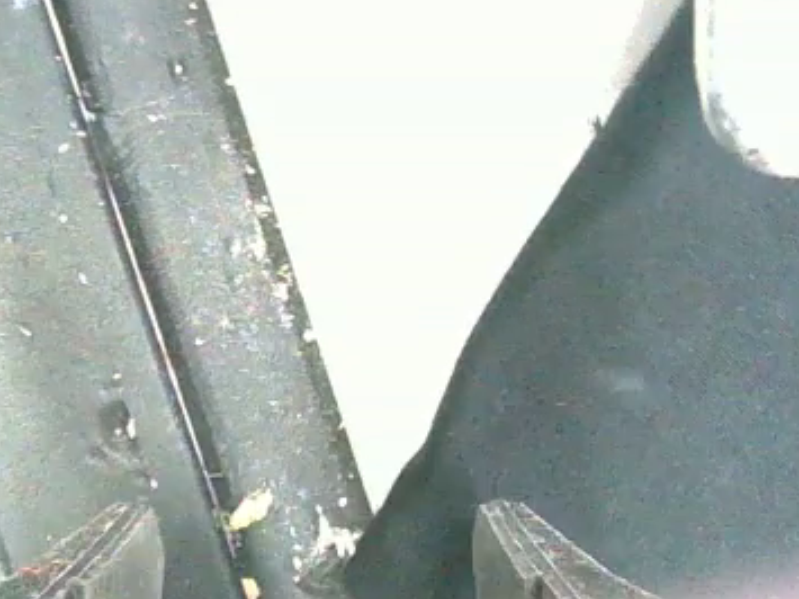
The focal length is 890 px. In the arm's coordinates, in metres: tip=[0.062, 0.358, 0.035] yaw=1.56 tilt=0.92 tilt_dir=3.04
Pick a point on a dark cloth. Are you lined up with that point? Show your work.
Dark cloth: pixel (707, 406)
Going straight down, the gripper lands at: (306, 516)
Error right in the picture ≈ 0.088 m
Error up in the picture ≈ 0.021 m
Picture right, in the arm's axes = (cos(yaw), sin(yaw)) = (cos(1.56), sin(1.56)) = (0.011, 1.000)
Picture up, in the arm's axes = (-sin(yaw), cos(yaw)) = (-1.000, 0.011)
Move = error right × picture right + error up × picture up = 0.088 × (0.011, 1.000) + 0.021 × (-1.000, 0.011) = (-0.020, 0.088) m
Goal = tip + move = (0.062, 0.358) + (-0.020, 0.088) = (0.042, 0.446) m
Length of the move = √((-0.020)² + 0.088²) = 0.090 m
Lined up (within 0.02 m)? 0.090 ≥ 0.02, so no
